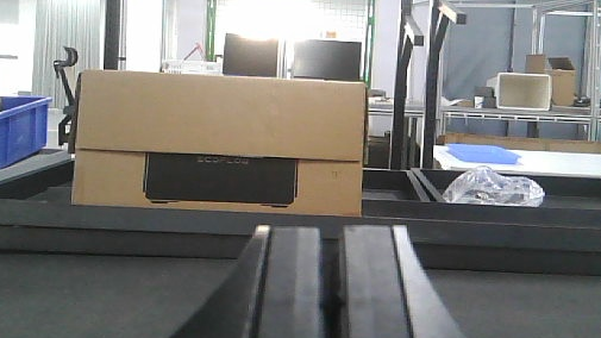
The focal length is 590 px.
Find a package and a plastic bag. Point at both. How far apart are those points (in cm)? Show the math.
Package: at (164, 141), depth ~ 96.1 cm
Plastic bag: at (480, 186), depth ~ 173.4 cm
Difference in the image plane ~ 74.5 cm
Depth difference = 173.4 - 96.1 = 77.3 cm
Distance = sqrt(difference in the image plane**2 + depth difference**2) = sqrt(74.5**2 + 77.3**2) = 107.4 cm
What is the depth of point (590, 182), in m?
2.027
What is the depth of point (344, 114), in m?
0.988
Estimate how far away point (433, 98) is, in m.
1.965
